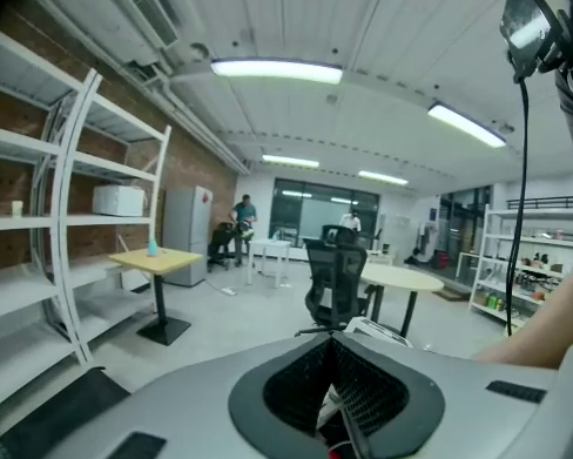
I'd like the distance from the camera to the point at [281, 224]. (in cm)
~577.7 centimetres
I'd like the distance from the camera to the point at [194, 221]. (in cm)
~273.7 centimetres
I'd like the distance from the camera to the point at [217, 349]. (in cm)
~139.4 centimetres
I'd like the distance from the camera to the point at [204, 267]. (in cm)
~313.7 centimetres
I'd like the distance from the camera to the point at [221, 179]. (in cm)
~478.1 centimetres
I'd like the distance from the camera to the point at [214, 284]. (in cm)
~297.4 centimetres
